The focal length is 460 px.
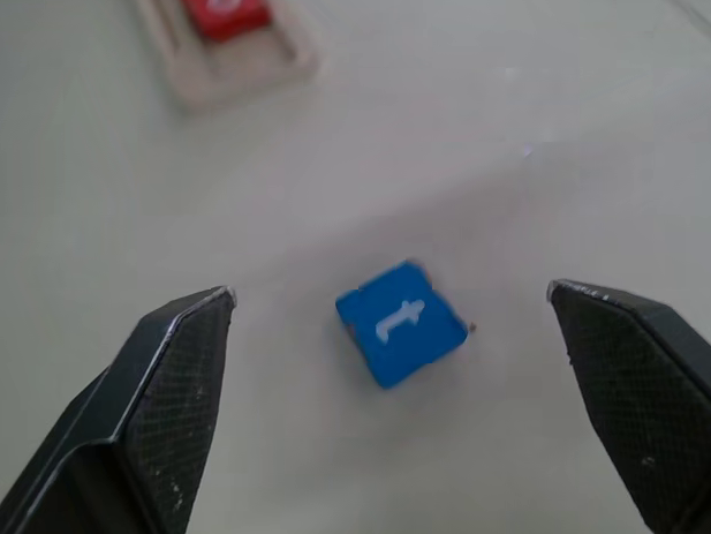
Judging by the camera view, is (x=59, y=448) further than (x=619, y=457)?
No

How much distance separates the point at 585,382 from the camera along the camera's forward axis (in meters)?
0.089

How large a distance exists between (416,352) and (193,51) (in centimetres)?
19.2

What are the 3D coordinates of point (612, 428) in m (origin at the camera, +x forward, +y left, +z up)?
(0.079, -0.045, -0.028)

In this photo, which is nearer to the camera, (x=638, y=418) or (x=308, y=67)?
(x=638, y=418)

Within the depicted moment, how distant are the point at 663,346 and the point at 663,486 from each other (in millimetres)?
21

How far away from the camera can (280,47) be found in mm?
231

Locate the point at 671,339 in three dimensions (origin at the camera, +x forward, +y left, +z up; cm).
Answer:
(6.8, -4.7, -1.1)

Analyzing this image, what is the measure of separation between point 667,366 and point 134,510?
0.078 m

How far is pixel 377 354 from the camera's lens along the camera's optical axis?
0.146m

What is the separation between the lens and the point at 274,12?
0.799 ft

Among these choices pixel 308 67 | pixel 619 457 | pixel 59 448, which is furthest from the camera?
pixel 308 67

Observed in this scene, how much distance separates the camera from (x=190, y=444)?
72 millimetres

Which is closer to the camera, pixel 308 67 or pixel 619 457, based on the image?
pixel 619 457

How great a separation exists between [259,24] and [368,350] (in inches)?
7.35

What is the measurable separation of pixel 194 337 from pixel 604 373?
7.3 centimetres

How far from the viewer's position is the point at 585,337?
0.088 meters

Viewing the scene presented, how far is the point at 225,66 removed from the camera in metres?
0.226

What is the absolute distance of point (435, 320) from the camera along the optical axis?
5.92 inches

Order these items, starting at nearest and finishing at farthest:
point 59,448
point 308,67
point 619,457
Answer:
point 59,448, point 619,457, point 308,67

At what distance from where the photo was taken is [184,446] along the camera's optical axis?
7.1 centimetres

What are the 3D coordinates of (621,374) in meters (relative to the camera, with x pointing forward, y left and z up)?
(0.076, -0.045, -0.018)
